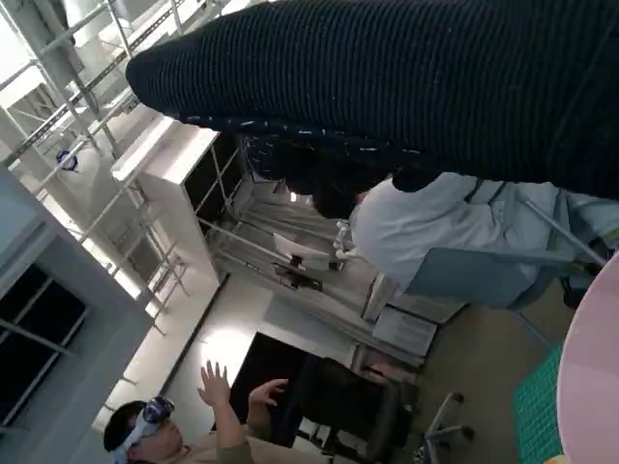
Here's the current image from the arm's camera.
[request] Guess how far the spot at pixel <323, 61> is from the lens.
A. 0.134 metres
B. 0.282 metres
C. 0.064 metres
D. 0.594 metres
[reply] C.
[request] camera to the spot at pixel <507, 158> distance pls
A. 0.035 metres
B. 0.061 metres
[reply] B.
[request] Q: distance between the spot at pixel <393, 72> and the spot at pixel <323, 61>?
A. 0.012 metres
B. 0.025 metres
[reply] A.
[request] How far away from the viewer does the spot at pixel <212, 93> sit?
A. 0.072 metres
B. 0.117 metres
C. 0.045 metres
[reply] A.
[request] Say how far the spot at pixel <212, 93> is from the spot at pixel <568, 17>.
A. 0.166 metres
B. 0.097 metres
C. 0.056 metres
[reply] C.
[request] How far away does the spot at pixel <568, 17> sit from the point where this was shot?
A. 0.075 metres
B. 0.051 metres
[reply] B.
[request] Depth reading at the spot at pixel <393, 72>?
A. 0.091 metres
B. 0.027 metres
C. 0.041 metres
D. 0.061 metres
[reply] D.
